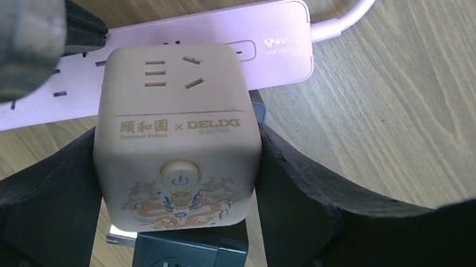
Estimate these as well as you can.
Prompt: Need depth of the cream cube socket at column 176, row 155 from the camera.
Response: 11.5 centimeters

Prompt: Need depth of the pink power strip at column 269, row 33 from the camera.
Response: 18.2 centimeters

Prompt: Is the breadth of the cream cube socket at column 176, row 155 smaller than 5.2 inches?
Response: yes

